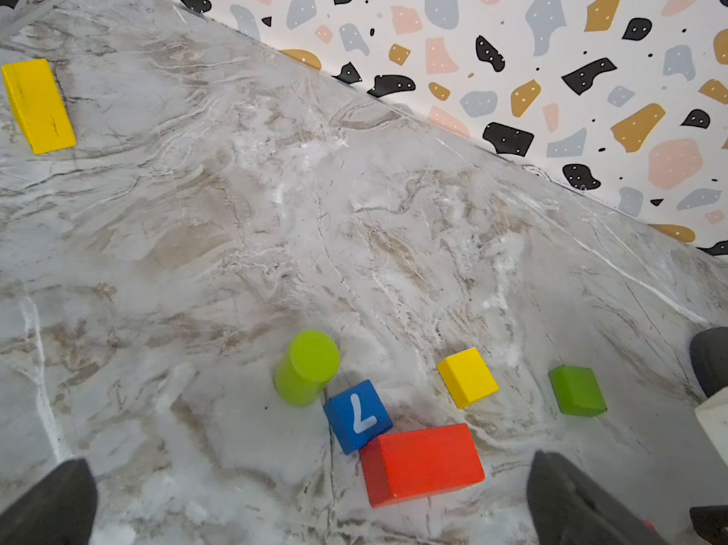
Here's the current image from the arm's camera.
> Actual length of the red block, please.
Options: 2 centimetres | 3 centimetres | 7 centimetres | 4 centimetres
7 centimetres
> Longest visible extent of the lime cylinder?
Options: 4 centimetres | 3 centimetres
4 centimetres
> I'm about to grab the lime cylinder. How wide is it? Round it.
3 centimetres
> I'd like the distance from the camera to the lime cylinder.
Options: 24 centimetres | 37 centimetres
24 centimetres
